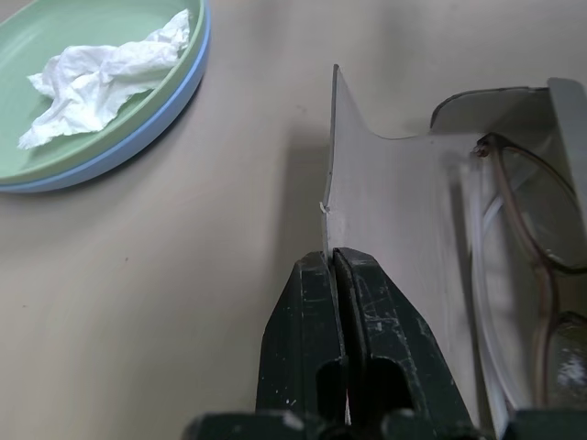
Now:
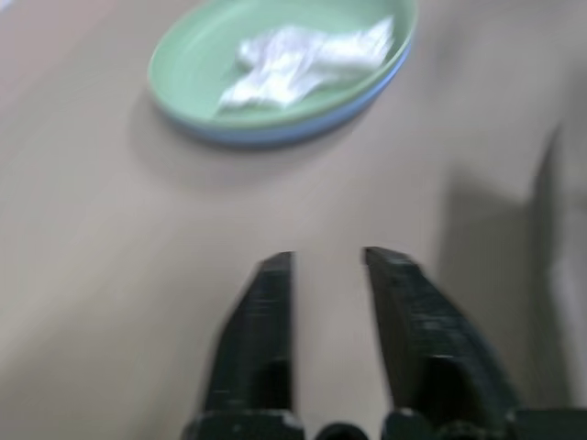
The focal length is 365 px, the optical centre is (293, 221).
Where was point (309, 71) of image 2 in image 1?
[112, 86]
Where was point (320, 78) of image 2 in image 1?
[126, 89]
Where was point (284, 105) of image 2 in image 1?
[92, 129]
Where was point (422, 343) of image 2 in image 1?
on the gripper
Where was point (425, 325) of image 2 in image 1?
on the gripper
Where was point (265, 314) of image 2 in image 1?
on the gripper
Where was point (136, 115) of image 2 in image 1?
out of view
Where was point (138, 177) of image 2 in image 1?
out of view
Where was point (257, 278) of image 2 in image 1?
on the gripper
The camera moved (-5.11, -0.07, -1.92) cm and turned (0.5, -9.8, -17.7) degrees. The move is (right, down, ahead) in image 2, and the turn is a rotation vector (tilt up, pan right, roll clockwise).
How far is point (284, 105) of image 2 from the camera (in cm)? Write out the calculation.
Same point in image 1: (92, 129)
Lens distortion: small
With the camera's turn undone = (92, 129) rotated by (-0.5, 9.8, 17.7) degrees = (200, 95)
Shift in x = 200 - 284 = -84 px
Pixels from centre = 200 - 293 = -93 px
Depth = (focal length × move right - pixels from centre × move ahead) / shift = (365 × (-5.11) - (-93) × (-1.92)) / (-84) = (-1865.15 - 178.56) / (-84) = -2043.71 / (-84) = 24.3 cm
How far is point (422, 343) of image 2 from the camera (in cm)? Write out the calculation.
Same point in image 1: it moves with the camera, so can't triangulate
Depth by eye ≈ 6.3 cm
